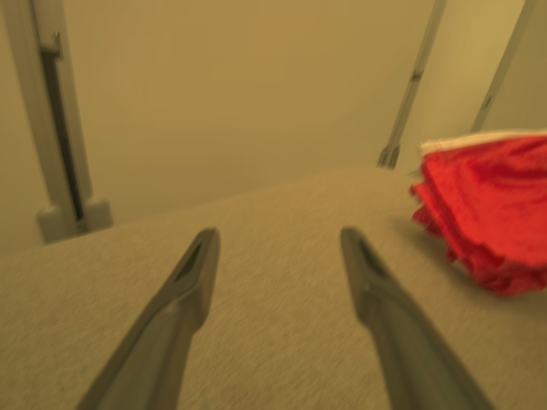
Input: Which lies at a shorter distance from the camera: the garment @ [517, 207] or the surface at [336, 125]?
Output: The garment @ [517, 207]
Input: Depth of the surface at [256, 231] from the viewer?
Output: 31.1 cm
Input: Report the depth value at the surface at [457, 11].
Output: 95.4 cm
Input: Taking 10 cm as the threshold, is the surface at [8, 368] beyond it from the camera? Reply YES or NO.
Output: YES
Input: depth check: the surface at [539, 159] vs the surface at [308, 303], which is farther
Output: The surface at [539, 159]
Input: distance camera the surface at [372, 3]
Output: 75.5 cm
